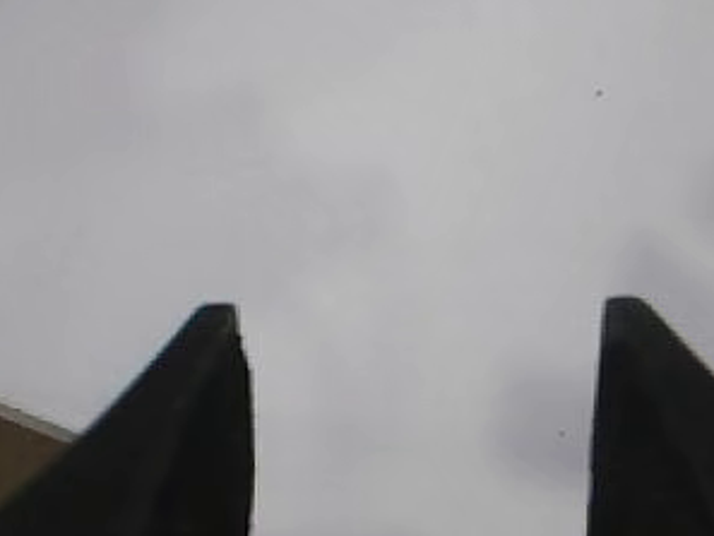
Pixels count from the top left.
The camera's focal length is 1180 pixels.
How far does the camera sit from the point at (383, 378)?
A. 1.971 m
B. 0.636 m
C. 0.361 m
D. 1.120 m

C.

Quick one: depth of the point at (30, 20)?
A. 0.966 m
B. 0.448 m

B.

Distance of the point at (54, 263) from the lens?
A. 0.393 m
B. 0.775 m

A.

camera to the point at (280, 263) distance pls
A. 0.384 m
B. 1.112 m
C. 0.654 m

A.

